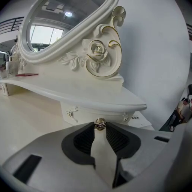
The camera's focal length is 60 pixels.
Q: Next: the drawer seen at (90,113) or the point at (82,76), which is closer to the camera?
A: drawer seen at (90,113)
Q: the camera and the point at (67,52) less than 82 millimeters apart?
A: no
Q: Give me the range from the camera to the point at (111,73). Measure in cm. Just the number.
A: 18
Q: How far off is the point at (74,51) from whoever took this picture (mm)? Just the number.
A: 153
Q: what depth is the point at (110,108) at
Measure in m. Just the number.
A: 0.08
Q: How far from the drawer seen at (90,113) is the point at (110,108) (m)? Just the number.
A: 0.04
